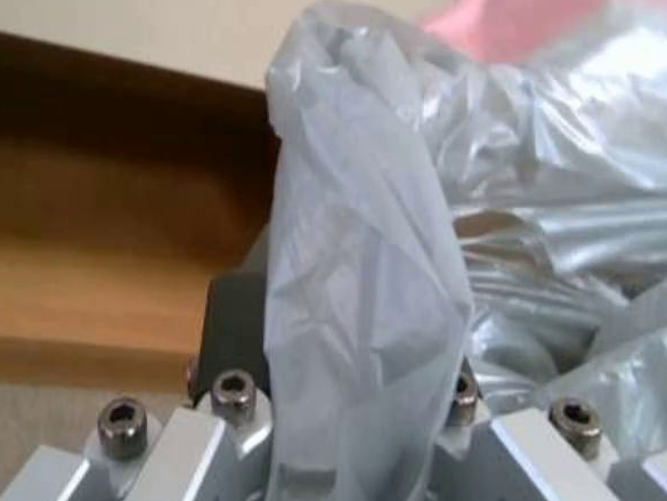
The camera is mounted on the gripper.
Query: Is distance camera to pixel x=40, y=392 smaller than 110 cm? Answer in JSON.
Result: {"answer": true}
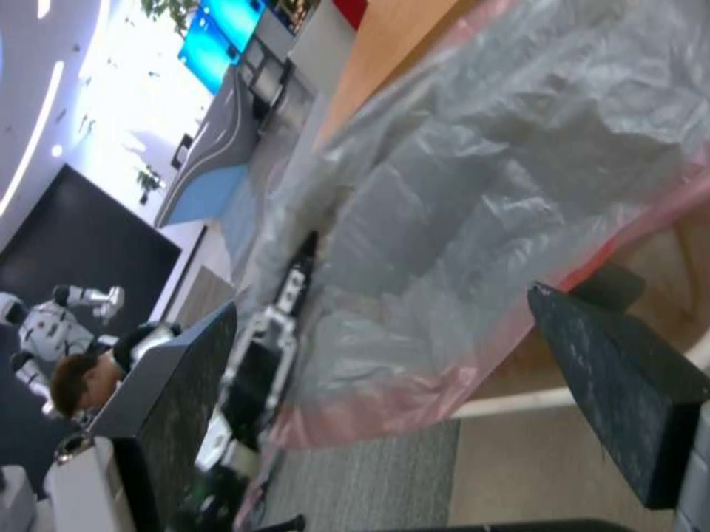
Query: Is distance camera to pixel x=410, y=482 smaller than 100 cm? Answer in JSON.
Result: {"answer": true}
